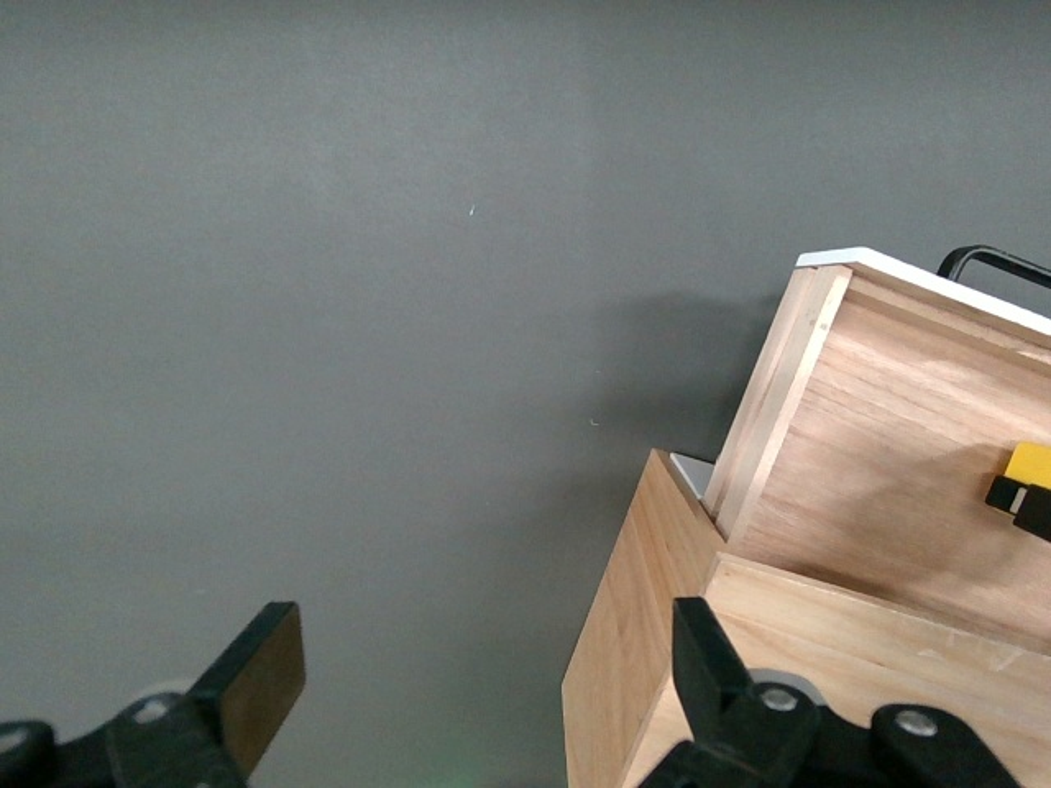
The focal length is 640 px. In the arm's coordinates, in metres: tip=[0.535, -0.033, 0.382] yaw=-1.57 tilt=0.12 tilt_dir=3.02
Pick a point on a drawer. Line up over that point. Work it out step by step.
Drawer: at (885, 478)
Spot straight below the gripper: (525, 379)
Gap right in the picture ≈ 0.253 m
Gap up in the picture ≈ -0.053 m
Picture right, in the arm's axes = (cos(yaw), sin(yaw)) = (cos(-1.57), sin(-1.57)) = (0.001, -1.000)
Picture up, in the arm's axes = (-sin(yaw), cos(yaw)) = (1.000, 0.001)
Move = gap right × picture right + gap up × picture up = 0.253 × (0.001, -1.000) + (-0.053) × (1.000, 0.001) = (-0.053, -0.253) m
Goal = tip + move = (0.535, -0.033) + (-0.053, -0.253) = (0.482, -0.286) m
Length of the move = √((-0.053)² + (-0.253)²) = 0.258 m
Already lined up (within 0.02 m)? 0.258 ≥ 0.02, so no
